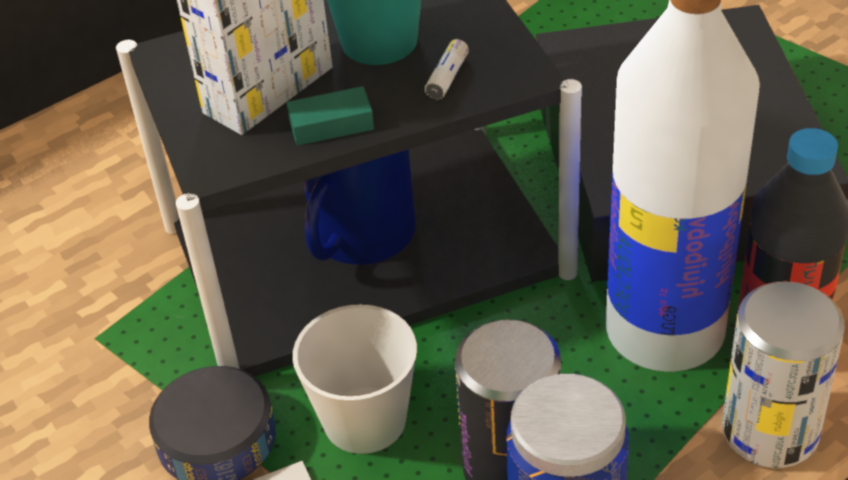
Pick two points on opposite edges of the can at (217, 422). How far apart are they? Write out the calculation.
Physical span ≈ 8.6 cm
Opposite edges: (149, 422), (274, 422)
Span in the image = 274 − 149 = 125 px
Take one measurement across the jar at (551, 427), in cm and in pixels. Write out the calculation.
Physical span ≈ 6.8 cm
Opposite edges: (508, 427), (626, 427)
Span in the image = 626 − 508 = 118 px
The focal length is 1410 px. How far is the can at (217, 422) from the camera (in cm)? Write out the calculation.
Distance = focal length × physical span / span in the image = 1410 × 8.6 / 125 = 97.0 cm
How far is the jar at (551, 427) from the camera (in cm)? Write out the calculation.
Distance = focal length × physical span / span in the image = 1410 × 6.8 / 118 = 81.3 cm
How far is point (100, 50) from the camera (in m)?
1.370
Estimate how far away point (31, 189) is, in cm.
120.2
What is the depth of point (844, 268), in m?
1.079
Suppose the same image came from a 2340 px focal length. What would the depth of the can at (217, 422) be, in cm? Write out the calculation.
Distance = focal length × physical span / span in the image = 2340 × 8.6 / 125 = 161.0 cm
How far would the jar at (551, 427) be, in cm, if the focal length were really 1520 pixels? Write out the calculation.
Distance = focal length × physical span / span in the image = 1520 × 6.8 / 118 = 87.6 cm
